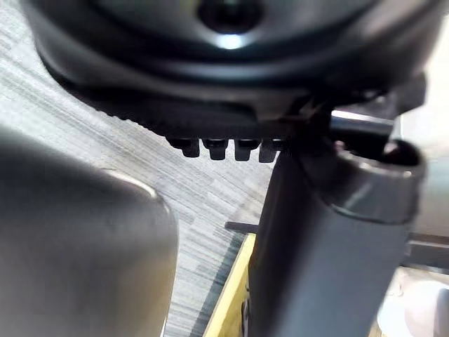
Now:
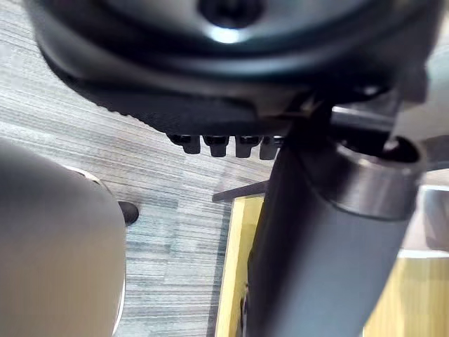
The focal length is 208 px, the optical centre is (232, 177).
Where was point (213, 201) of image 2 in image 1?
[225, 227]
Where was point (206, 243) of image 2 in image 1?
[207, 267]
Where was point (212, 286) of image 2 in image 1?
[199, 312]
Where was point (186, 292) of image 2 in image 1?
[173, 311]
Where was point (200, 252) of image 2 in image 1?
[198, 274]
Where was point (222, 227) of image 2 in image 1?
[225, 256]
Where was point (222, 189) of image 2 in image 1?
[237, 219]
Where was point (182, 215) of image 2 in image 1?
[193, 232]
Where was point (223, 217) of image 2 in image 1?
[229, 246]
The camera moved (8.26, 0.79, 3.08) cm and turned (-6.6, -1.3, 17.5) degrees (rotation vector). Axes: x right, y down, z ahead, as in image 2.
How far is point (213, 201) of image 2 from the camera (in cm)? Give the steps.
Match in image 1: (225, 227)
Lens distortion: small
Corrected for the turn = (225, 227) rotated by (6.6, 1.3, -17.5) degrees = (241, 202)
Parallax in x = 241 - 213 = 28 px
Pixels from centre = 241 - 232 = 9 px
Depth = (focal length * move right - pixels from centre * move ahead) / parallax = (208 * 8.26 - 9 * 3.08) / 28 = (1718.08 - 27.72) / 28 = 1690.36 / 28 = 60.4 cm
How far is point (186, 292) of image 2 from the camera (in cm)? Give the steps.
Match in image 1: (173, 311)
Lens distortion: small
Corrected for the turn = (173, 311) rotated by (6.6, 1.3, -17.5) degrees = (218, 289)
Parallax in x = 218 - 186 = 32 px
Pixels from centre = 218 - 232 = -14 px
Depth = (focal length * move right - pixels from centre * move ahead) / parallax = (208 * 8.26 - (-14) * 3.08) / 32 = (1718.08 - (-43.12)) / 32 = 1761.2 / 32 = 55.0 cm
